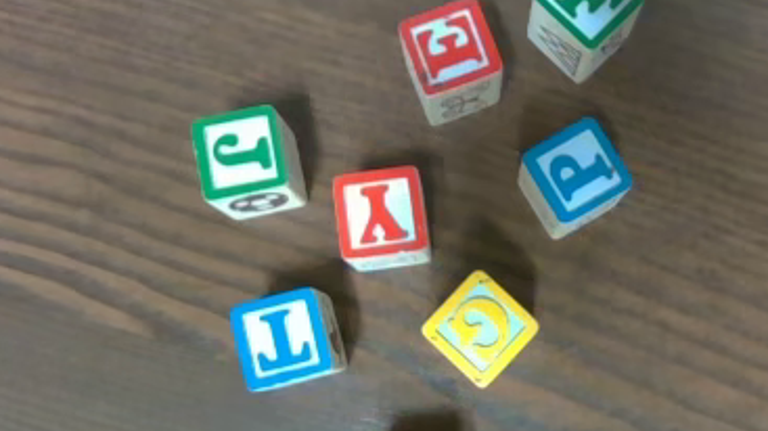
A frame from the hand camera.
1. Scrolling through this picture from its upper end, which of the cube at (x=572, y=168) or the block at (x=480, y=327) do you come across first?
The cube
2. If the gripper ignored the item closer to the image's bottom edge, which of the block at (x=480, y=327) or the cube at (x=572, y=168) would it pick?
The cube
